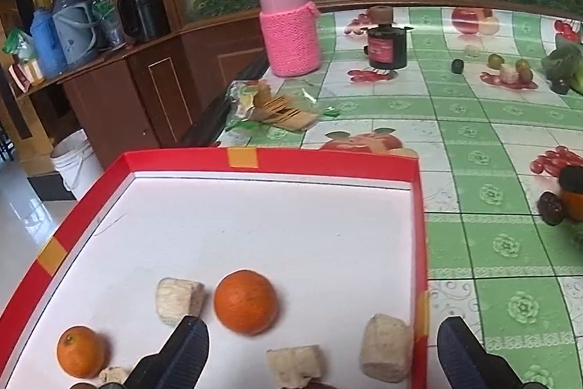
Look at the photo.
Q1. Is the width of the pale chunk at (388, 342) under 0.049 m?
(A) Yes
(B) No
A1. (A)

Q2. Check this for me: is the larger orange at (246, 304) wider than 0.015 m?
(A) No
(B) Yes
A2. (B)

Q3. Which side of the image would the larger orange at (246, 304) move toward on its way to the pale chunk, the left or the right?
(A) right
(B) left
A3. (A)

